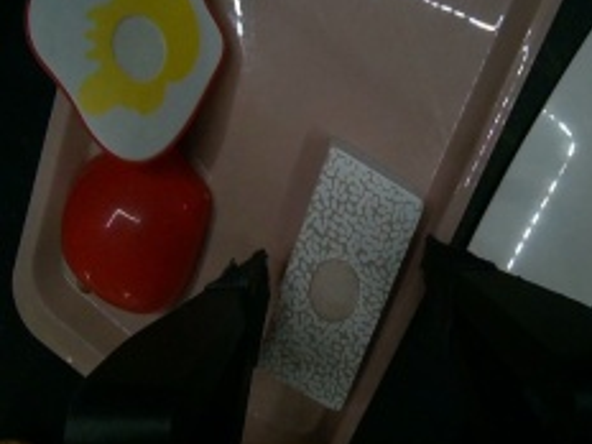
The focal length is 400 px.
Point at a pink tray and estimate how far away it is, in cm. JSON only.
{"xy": [460, 70], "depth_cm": 16.2}
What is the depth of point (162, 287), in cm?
16.3
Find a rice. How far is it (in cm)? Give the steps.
Location: (348, 279)
Edges: (290, 258), (387, 298)
Apparent span = √((387 − 290)² + (298 − 258)²) = 105 px
True span ≈ 3.9 cm
Depth = focal length × true span ÷ apparent span = 400 × 3.9 ÷ 105 = 14.9 cm
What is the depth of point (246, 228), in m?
0.18
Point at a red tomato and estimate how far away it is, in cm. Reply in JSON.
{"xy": [136, 230], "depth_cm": 15.5}
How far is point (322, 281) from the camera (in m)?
0.16
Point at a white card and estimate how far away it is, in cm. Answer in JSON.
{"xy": [567, 159], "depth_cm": 16.4}
